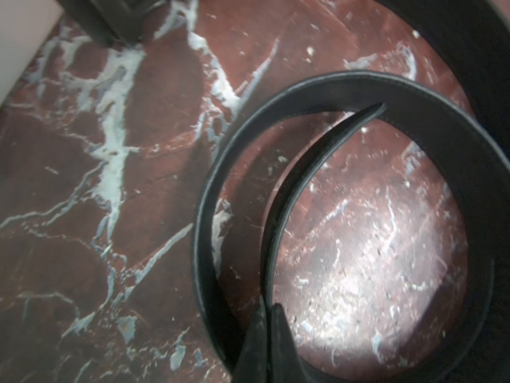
Input: how should u move the fingers to reach the black belt at (495, 347) (side, height, depth)
Output: Right by 12.0 cm; down by 3.2 cm; forward by 0.3 cm.
